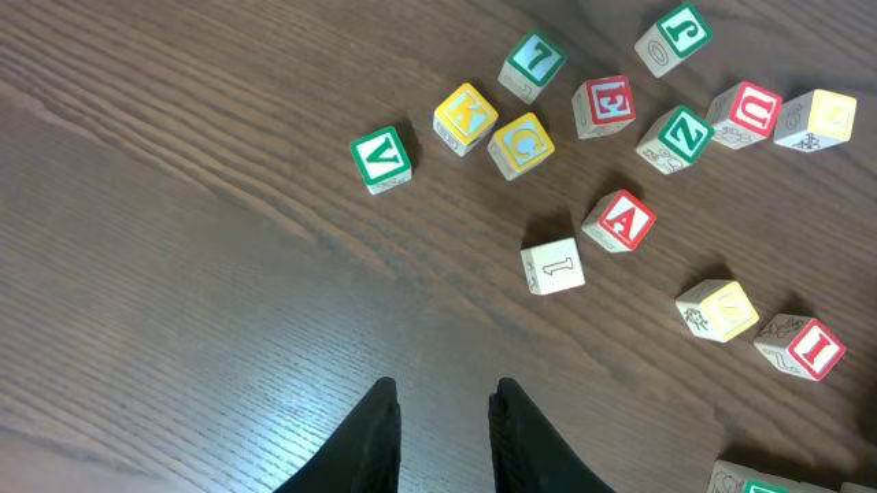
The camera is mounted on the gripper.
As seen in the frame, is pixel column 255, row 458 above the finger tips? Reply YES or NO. NO
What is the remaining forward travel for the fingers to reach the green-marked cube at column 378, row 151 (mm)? 202mm
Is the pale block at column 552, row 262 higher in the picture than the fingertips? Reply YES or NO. YES
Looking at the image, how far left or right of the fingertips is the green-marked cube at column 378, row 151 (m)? 0.038m to the left
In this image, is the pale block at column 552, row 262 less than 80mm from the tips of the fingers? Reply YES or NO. NO
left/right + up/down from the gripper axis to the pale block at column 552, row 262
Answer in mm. 69mm to the right, 58mm down
